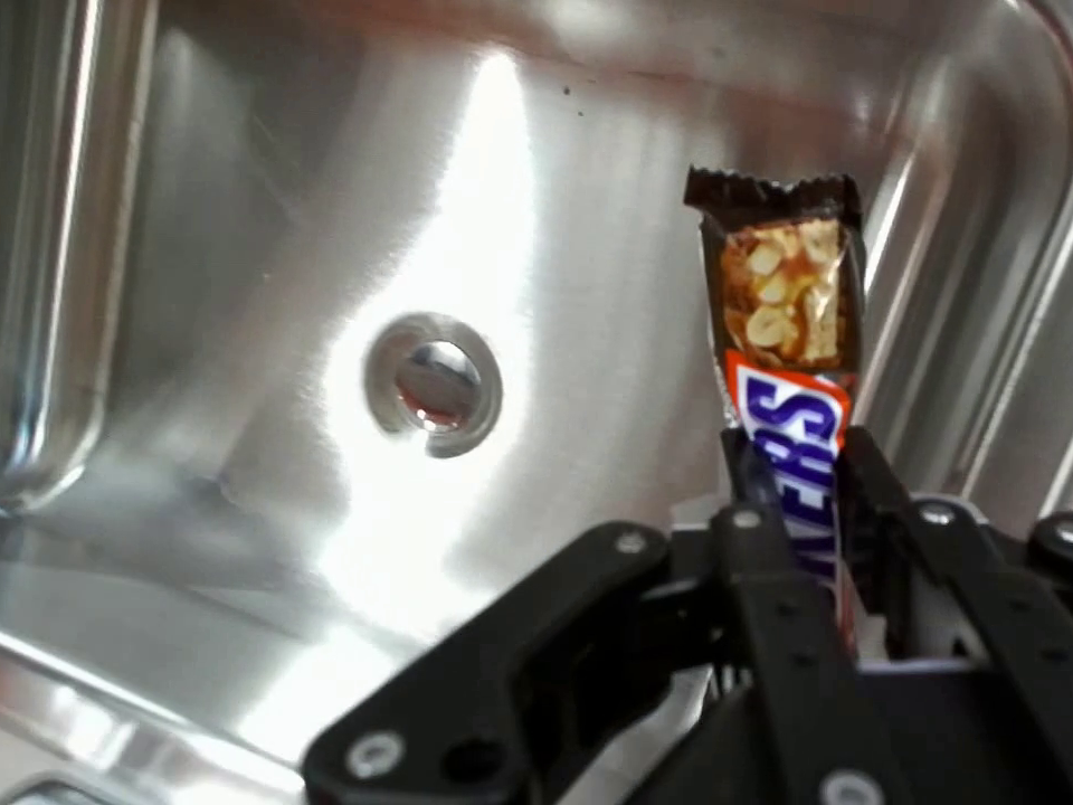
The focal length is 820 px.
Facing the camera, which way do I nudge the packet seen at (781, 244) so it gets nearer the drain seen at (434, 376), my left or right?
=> right
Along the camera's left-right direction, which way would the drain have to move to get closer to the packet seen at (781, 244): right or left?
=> right
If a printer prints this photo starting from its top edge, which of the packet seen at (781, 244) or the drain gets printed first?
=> the packet
